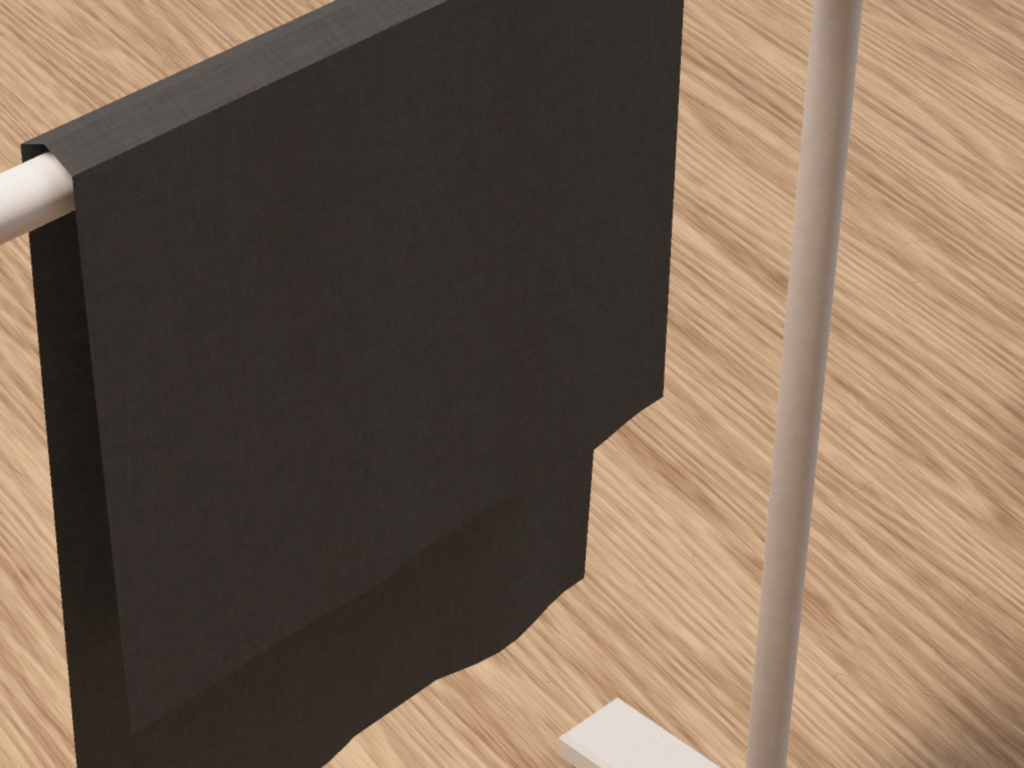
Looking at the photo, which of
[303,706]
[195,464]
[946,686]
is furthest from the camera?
[946,686]

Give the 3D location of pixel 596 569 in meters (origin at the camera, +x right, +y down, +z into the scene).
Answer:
(0.032, 0.070, 1.124)

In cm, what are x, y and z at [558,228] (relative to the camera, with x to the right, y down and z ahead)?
(1.2, -3.9, 74.2)

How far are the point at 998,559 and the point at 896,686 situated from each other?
0.086 m

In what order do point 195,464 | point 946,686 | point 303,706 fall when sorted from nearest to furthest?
point 195,464
point 303,706
point 946,686

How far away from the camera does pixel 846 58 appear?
2.664 ft

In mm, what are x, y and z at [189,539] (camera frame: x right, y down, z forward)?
(-75, 36, 689)

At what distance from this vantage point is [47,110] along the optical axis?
1.382 meters

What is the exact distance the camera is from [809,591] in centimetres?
111.6

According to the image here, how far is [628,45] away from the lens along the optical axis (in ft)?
2.399

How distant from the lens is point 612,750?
40.47 inches

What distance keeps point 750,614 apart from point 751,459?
0.094 m

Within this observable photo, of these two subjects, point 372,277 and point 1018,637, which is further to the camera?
point 1018,637

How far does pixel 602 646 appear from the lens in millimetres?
1089

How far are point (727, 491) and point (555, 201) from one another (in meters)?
0.442

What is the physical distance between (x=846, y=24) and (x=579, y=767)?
332 mm

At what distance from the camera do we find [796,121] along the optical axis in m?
1.386

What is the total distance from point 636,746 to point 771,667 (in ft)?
0.327

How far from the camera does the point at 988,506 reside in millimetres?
1159

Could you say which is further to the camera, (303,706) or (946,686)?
(946,686)

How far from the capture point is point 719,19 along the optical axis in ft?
4.794

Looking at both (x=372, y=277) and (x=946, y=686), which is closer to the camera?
(x=372, y=277)

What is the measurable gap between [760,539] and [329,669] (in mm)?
376
